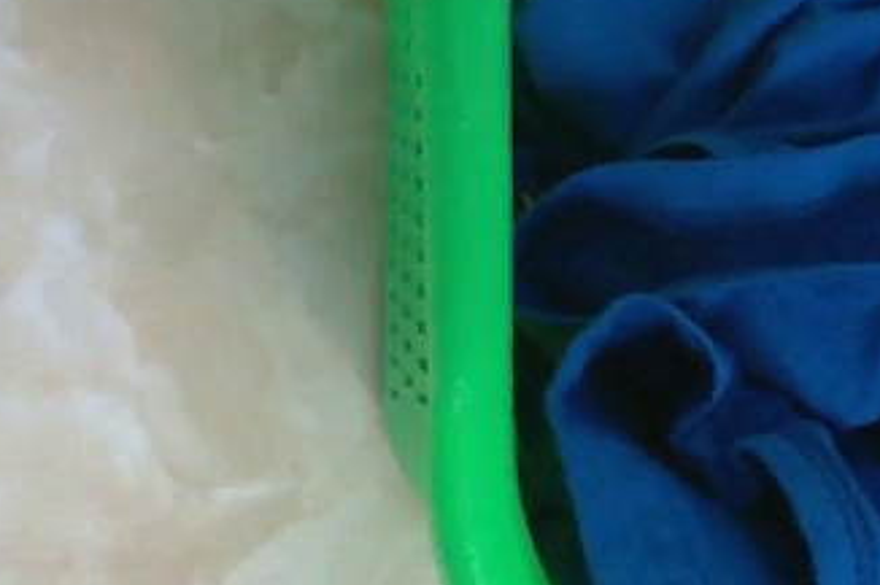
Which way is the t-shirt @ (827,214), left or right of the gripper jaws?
The answer is right.
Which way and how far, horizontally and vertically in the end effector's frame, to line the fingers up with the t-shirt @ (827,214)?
Move 7.7 cm to the right and 4.1 cm down.
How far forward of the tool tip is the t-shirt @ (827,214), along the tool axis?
It's 12.6 cm.
